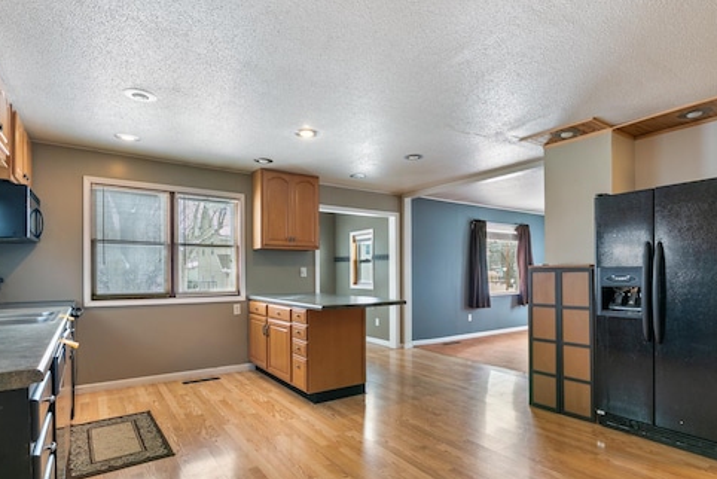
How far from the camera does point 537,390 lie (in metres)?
3.58

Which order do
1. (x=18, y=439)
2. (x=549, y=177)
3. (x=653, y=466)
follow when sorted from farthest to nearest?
(x=549, y=177)
(x=653, y=466)
(x=18, y=439)

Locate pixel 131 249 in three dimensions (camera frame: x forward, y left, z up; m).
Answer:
(4.37, 2.34, -0.11)

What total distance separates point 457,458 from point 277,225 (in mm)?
3151

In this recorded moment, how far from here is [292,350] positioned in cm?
392

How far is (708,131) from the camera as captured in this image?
10.6 feet

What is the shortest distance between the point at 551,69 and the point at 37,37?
2.78 m

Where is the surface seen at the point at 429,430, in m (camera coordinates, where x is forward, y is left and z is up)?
(3.06, -0.52, -1.42)

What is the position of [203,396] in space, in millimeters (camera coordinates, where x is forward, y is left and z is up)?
(3864, 1440, -1462)

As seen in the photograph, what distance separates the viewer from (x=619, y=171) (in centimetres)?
351

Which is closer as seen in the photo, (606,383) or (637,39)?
(637,39)

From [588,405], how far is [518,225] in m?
5.40

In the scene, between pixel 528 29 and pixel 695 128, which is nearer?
pixel 528 29

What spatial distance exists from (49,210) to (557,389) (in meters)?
4.77

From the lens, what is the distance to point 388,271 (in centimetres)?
651

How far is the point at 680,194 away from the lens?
279 cm

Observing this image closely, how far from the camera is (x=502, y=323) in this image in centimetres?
782

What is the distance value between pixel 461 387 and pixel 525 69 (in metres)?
3.01

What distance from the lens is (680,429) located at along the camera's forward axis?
2.70 m

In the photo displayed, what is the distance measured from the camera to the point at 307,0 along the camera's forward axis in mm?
1906

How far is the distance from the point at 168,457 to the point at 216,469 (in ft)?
1.28

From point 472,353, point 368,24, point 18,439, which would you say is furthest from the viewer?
point 472,353

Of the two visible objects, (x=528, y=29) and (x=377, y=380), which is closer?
(x=528, y=29)
